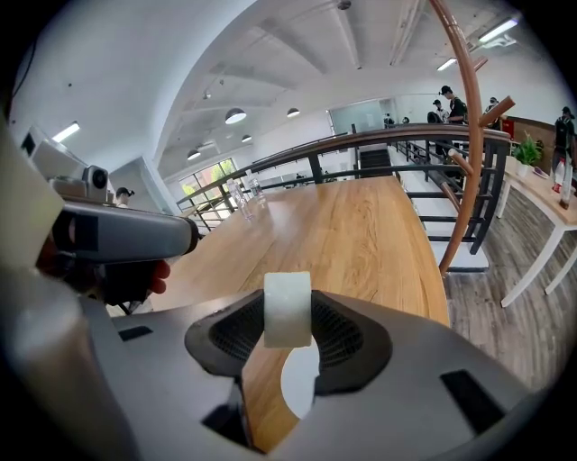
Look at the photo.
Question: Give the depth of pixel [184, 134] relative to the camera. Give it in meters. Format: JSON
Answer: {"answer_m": 3.64}

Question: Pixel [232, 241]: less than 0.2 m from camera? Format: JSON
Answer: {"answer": false}

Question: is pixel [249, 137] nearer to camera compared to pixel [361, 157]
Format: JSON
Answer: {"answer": false}

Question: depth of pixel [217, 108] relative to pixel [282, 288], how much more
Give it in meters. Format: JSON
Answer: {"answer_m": 3.05}

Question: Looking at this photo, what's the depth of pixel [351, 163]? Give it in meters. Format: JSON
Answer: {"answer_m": 3.67}

